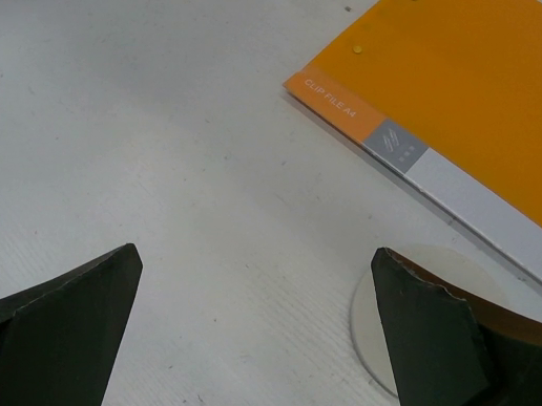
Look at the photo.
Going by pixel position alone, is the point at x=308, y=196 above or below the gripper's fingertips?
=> In the shot, the point at x=308, y=196 is above the gripper's fingertips.
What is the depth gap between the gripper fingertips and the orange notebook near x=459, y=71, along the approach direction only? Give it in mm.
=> About 239 mm.
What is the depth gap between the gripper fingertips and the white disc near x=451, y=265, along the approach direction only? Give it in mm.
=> About 80 mm.
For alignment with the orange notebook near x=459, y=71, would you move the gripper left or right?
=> Right, judging by the image.
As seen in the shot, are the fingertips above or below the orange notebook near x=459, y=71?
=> In the shot, the fingertips are below the orange notebook near x=459, y=71.
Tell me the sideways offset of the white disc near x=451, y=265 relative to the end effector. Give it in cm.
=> That's 13.8 cm to the right.
